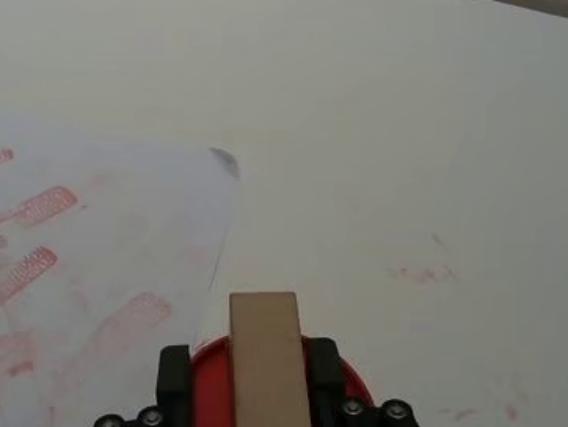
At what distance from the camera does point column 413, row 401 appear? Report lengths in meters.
~0.205 meters.
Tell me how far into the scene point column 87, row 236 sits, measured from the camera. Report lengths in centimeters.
~22.4 centimeters.
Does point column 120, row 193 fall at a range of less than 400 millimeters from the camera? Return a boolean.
True
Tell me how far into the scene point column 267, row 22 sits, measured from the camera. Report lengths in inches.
~11.8 inches.
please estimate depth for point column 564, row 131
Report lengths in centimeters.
~27.2 centimeters.
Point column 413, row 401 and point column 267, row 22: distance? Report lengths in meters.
~0.188 meters.
